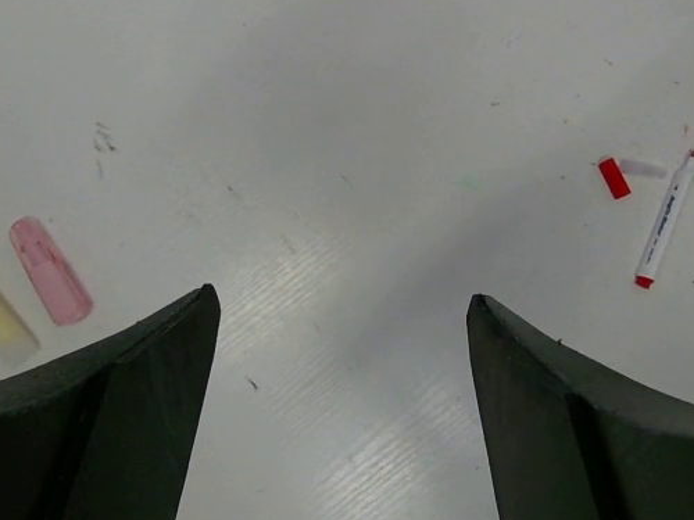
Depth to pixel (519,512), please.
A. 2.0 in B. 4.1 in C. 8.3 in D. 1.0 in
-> B
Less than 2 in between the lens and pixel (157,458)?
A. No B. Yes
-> A
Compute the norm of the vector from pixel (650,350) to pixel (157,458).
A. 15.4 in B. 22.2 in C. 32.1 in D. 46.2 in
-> A
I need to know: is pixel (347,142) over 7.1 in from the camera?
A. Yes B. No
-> A
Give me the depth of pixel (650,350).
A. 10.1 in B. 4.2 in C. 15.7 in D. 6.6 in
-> C
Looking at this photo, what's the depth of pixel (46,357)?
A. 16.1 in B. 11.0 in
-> A
